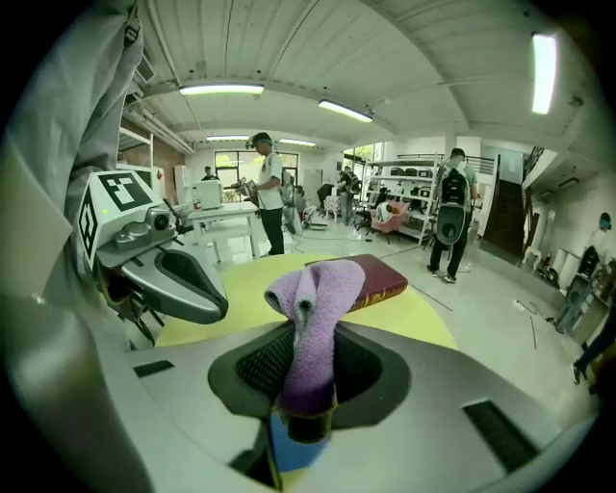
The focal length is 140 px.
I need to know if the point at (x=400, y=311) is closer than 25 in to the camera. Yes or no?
yes

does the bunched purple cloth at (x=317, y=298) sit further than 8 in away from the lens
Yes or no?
no

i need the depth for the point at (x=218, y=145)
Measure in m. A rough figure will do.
4.07

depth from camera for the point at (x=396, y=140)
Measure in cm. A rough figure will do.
333

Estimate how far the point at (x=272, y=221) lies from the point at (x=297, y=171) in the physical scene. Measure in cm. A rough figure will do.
486

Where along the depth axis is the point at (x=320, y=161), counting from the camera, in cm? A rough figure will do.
548

